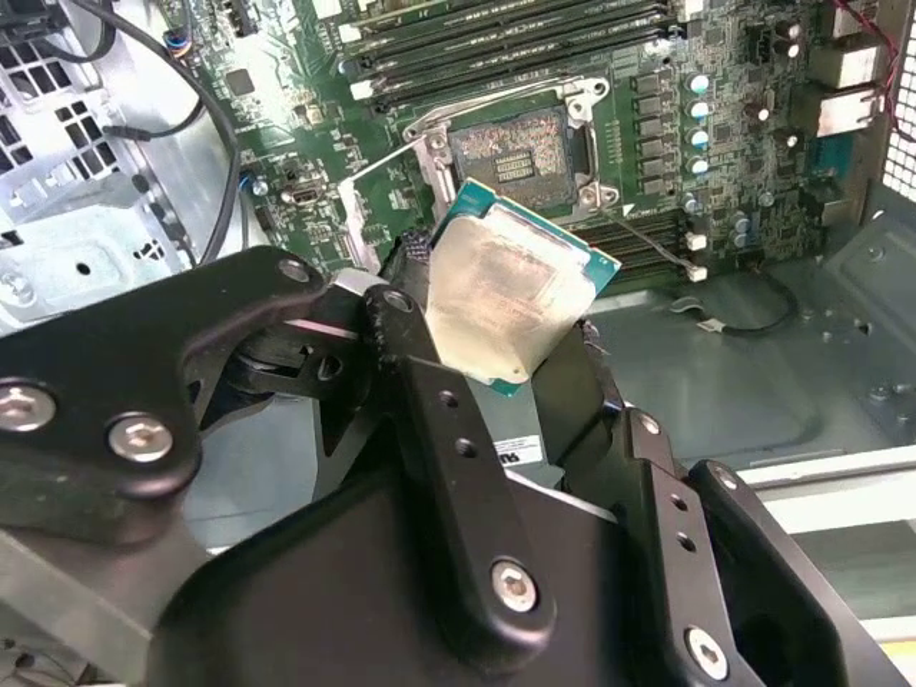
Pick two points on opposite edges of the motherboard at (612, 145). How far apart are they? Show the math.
Real span ≈ 30.3 cm
Endpoints: (242, 145), (852, 145)
Apparent span = 852 - 242 = 610 px
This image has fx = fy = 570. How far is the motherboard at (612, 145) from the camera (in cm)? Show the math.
Depth = focal length · real span / apparent span = 570 · 30.3 / 610 = 28.3 cm
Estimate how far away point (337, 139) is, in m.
0.289
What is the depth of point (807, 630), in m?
0.084
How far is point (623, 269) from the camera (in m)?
0.328
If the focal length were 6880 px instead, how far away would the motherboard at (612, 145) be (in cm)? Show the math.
Depth = focal length · real span / apparent span = 6880 · 30.3 / 610 = 341.7 cm
